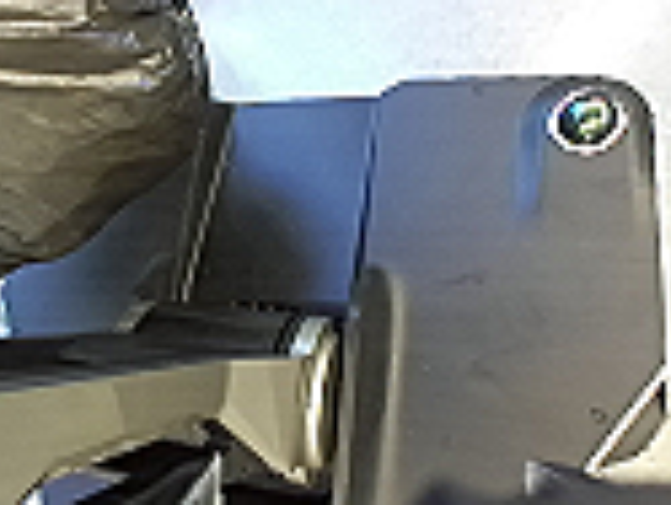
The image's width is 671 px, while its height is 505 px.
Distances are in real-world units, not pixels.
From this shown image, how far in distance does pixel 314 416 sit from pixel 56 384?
0.636 ft

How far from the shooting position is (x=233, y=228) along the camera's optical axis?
1.652 feet

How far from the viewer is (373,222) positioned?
1.404ft

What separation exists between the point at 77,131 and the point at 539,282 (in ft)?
1.168

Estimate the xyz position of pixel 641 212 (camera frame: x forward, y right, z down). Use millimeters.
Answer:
(381, 230, -30)

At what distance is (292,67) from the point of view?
0.802 meters

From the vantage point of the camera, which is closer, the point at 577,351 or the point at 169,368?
the point at 169,368

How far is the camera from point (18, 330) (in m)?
0.492

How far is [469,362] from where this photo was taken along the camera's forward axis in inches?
15.01

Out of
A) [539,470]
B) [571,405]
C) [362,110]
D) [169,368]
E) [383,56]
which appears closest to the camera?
[539,470]

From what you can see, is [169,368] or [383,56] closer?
[169,368]

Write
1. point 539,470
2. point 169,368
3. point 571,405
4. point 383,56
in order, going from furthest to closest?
1. point 383,56
2. point 571,405
3. point 169,368
4. point 539,470

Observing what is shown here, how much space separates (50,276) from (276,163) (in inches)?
10.69

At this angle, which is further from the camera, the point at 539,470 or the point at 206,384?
the point at 206,384

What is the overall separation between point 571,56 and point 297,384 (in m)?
0.621

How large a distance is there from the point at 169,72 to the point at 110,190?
0.102 meters

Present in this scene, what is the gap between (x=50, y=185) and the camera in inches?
12.89

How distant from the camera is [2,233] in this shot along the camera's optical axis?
0.325 m

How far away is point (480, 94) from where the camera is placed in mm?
434

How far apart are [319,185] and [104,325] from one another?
0.263m

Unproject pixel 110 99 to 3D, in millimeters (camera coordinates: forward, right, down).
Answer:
(327, -156, -106)

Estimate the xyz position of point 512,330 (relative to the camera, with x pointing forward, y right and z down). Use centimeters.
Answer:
(38.2, 13.5, 6.0)

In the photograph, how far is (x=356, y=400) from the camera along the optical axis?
36.4 centimetres
